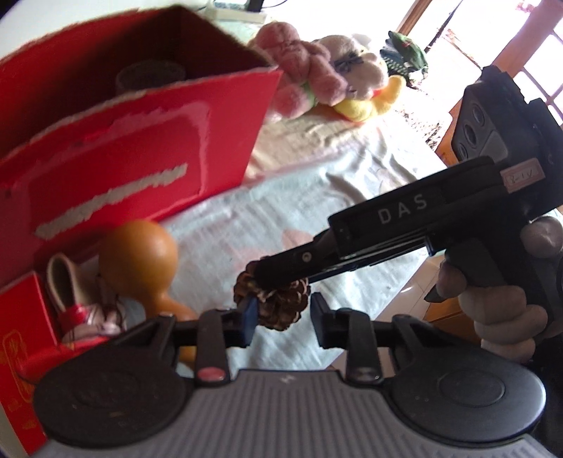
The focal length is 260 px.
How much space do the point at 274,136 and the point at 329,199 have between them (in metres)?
0.105

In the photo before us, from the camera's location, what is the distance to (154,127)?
0.121 meters

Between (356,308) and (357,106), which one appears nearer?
(356,308)

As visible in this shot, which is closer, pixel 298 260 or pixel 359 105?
pixel 298 260

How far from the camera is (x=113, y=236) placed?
0.135 meters

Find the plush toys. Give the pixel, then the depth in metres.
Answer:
[327,70], 0.265 metres

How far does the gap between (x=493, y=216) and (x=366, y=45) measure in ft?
4.437

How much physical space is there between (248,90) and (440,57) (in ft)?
6.763

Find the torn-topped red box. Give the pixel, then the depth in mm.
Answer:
(141,148), 126 mm

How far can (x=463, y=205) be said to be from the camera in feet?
0.258

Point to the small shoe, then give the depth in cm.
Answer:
(70, 299), 11.5 cm

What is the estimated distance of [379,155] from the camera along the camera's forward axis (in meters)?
0.365

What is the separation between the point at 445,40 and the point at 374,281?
83.32 inches

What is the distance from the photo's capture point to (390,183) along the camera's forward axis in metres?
0.341

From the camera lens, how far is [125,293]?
13.9cm

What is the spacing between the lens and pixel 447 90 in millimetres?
1307

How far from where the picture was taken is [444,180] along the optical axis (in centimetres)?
8.3

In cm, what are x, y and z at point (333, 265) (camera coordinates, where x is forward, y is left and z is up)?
(11.4, -1.9, -1.4)

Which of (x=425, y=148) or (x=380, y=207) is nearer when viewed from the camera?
(x=380, y=207)

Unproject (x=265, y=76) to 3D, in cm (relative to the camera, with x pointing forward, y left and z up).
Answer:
(14.7, 1.6, 10.1)
